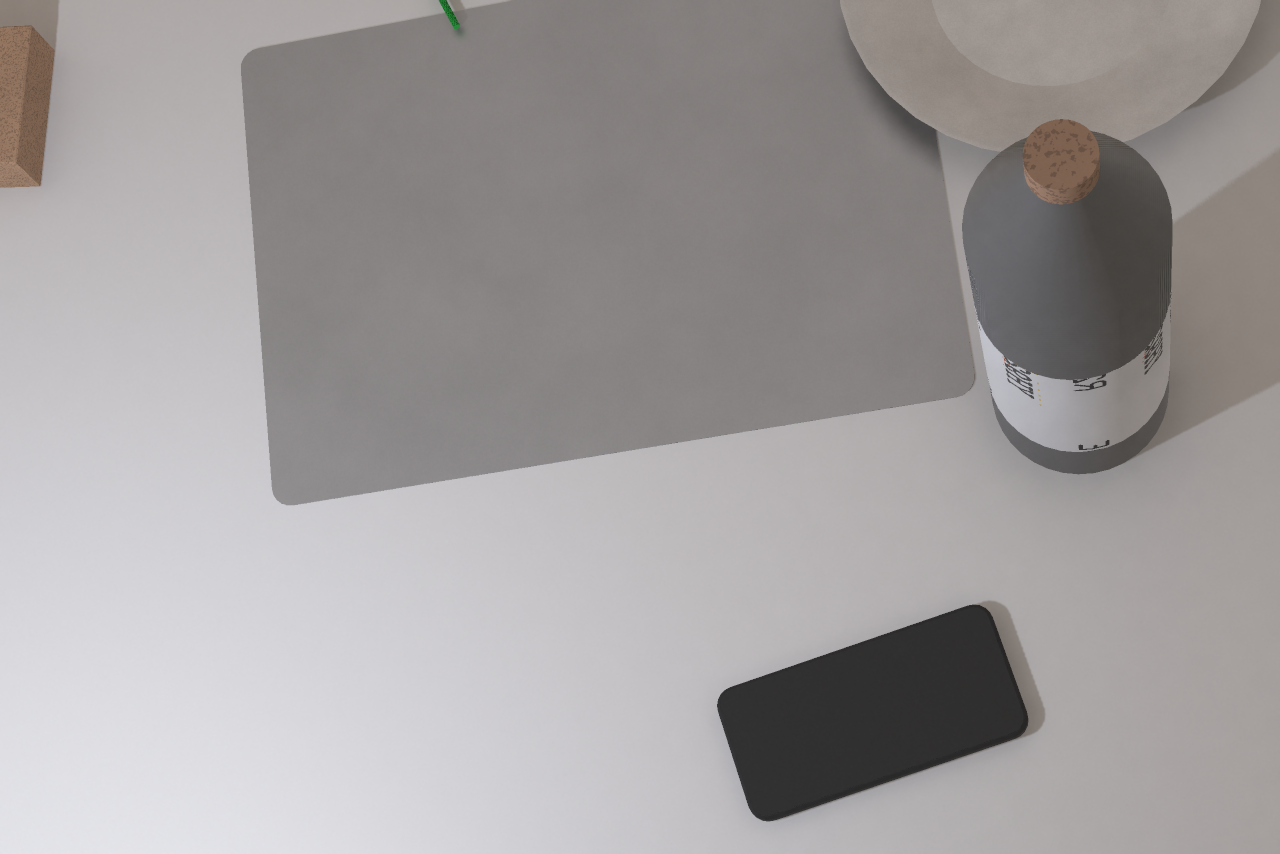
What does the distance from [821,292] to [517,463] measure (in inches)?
7.11

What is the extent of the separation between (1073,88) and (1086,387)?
247 mm

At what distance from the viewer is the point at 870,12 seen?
142.4 cm

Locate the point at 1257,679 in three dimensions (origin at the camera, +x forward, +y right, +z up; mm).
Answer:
(1307, 298, -122)

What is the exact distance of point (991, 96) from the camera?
1408 millimetres

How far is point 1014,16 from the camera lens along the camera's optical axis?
1.42m

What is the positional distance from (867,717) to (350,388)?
32.8cm

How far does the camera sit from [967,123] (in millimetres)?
1395

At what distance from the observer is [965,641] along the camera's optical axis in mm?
1329

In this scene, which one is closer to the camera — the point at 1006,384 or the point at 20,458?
the point at 1006,384

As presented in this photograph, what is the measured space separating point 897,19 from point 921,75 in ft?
0.12

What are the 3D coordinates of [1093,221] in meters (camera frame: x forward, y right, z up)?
(1.096, 0.183, 0.083)

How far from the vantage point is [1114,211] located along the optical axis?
3.612ft

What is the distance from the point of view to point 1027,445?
4.381 feet

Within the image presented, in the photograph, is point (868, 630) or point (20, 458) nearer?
point (868, 630)

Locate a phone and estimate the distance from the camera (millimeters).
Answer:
(872,713), 1327 millimeters

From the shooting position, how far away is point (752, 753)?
133.2 cm
